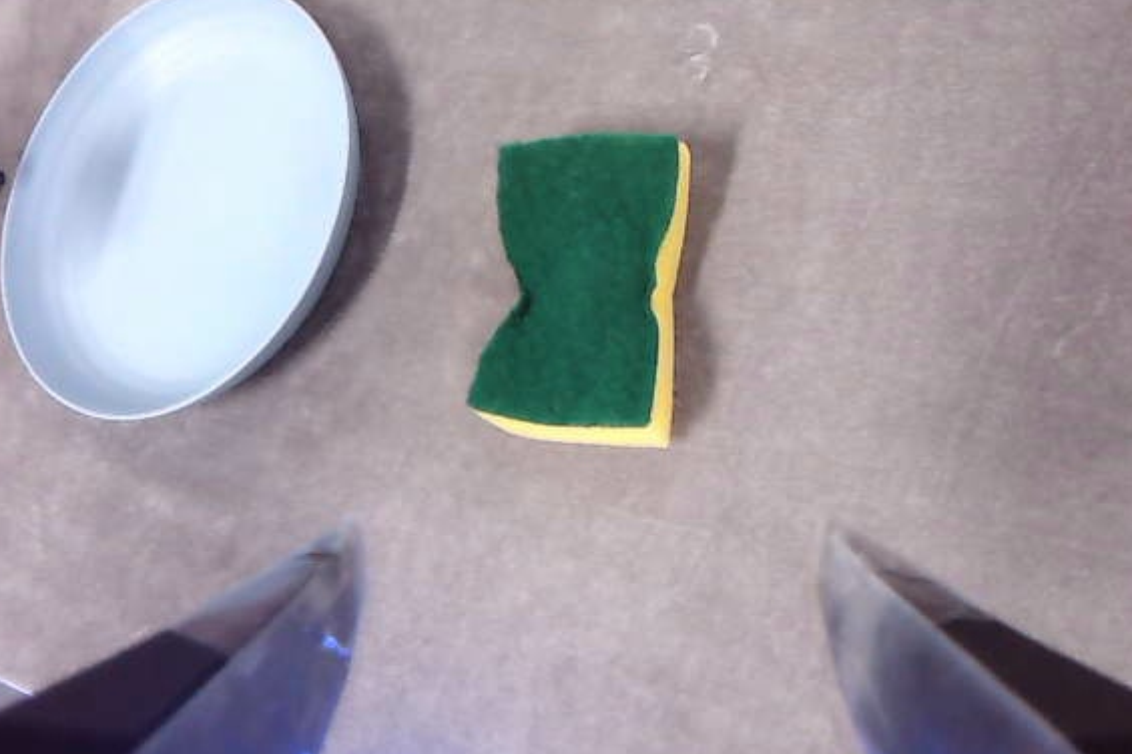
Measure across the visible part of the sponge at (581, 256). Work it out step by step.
True span ≈ 10.4 cm
Opposite edges: (568, 441), (591, 135)
Span in pixels = √((591 − 568)² + (441 − 135)²) = 307 px
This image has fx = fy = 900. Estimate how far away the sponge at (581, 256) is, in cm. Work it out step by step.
Distance from the camera = focal length × true span / span in pixels = 900 × 10.4 / 307 = 30.5 cm
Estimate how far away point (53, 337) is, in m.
0.423
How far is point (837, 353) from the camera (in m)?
0.293
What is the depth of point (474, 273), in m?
0.357
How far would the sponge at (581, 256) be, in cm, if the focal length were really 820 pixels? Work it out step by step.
Distance from the camera = focal length × true span / span in pixels = 820 × 10.4 / 307 = 27.8 cm
